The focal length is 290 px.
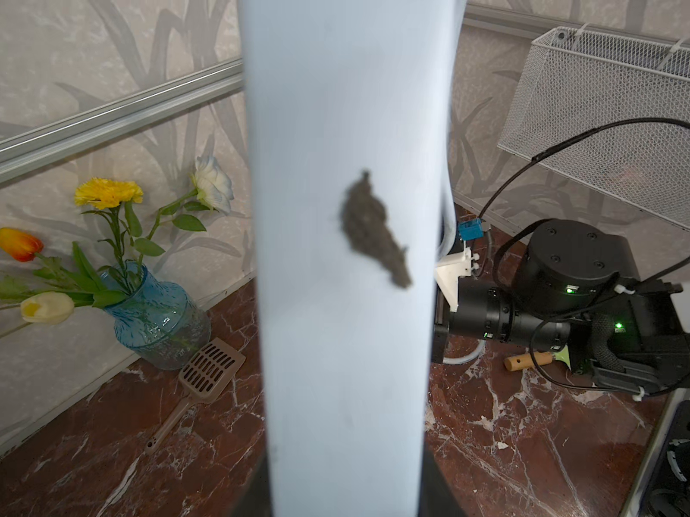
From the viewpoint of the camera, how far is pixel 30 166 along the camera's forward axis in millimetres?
340

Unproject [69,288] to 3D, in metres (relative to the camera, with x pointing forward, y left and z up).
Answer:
(0.393, 0.368, -0.038)

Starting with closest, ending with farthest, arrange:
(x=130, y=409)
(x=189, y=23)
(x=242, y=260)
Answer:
(x=189, y=23) < (x=130, y=409) < (x=242, y=260)

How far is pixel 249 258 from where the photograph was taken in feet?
2.314

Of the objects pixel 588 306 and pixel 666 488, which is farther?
pixel 666 488

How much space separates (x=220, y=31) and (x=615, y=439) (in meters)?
0.852

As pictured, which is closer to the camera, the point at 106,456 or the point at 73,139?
the point at 73,139

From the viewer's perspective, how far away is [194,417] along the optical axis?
0.519 meters

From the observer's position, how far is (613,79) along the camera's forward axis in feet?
1.565

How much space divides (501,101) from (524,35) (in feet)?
0.440

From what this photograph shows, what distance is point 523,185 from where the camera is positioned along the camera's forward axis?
2.383 feet

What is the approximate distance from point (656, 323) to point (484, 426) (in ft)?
1.067

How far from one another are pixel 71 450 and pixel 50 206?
39.1cm

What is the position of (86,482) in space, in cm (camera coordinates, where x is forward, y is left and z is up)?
(47.3, 41.5, -33.8)

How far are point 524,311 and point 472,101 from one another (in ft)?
2.062

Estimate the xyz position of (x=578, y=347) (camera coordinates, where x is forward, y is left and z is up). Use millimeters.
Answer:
(269, -221, -79)

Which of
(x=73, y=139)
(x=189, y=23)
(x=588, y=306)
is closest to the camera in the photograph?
(x=588, y=306)

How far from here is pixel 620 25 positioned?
46.6cm

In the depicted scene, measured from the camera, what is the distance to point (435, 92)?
4.2 centimetres

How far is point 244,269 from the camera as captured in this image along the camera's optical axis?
706 millimetres

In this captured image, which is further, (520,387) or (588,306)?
(520,387)

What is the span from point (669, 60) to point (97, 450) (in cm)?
108.2

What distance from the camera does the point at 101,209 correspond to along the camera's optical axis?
38.4 centimetres
